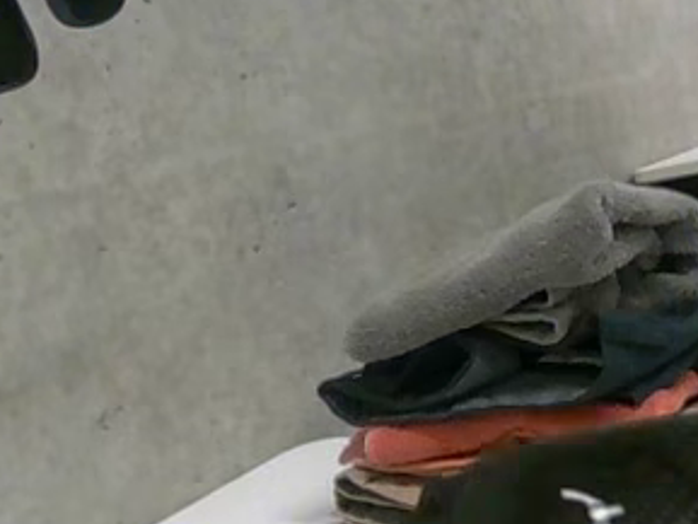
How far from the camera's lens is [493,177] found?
1.361 m

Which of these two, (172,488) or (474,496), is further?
(172,488)

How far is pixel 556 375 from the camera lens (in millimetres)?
577

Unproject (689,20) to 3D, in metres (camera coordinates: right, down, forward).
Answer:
(0.744, -0.526, 2.070)

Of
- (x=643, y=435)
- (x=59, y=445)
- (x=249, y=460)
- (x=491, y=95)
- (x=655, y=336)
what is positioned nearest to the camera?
(x=643, y=435)

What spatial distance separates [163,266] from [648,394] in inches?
18.81

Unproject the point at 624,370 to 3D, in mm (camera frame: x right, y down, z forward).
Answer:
(163, 65, 557)

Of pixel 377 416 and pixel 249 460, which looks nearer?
pixel 377 416

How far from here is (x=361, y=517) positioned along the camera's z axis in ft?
2.198

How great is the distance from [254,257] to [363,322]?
34.3 centimetres

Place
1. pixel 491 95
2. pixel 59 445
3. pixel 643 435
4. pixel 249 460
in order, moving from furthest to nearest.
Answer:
pixel 491 95
pixel 249 460
pixel 59 445
pixel 643 435

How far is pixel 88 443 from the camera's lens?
0.795 metres

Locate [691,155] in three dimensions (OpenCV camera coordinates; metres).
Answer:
(0.672, -0.207, 1.850)

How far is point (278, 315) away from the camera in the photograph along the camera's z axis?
0.991 m

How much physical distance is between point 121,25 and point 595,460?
73.2 cm

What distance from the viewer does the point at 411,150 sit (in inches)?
47.52

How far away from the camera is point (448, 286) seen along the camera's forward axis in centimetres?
59.6

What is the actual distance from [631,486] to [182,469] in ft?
2.228

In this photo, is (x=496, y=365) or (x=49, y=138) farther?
(x=49, y=138)

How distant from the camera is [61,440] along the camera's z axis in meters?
0.778

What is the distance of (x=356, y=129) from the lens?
3.701 ft

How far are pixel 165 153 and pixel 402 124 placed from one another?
0.391 meters

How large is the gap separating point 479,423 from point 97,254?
1.280 feet
